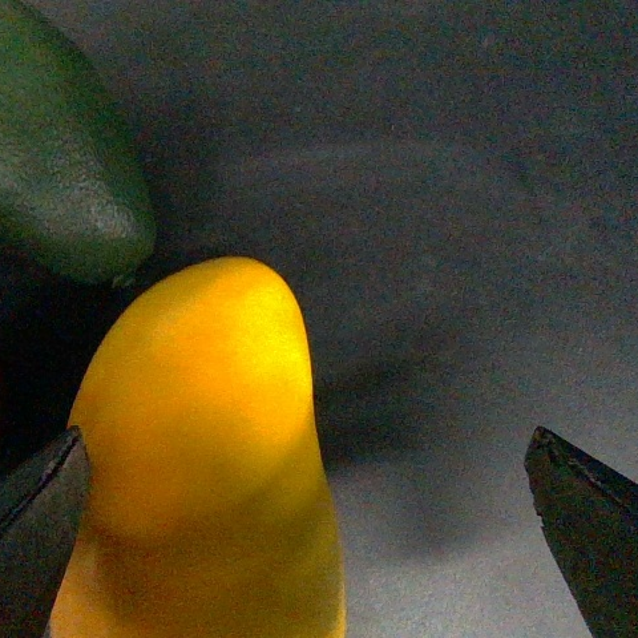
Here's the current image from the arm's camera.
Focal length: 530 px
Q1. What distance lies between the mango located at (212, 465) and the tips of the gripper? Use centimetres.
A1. About 1.6 cm

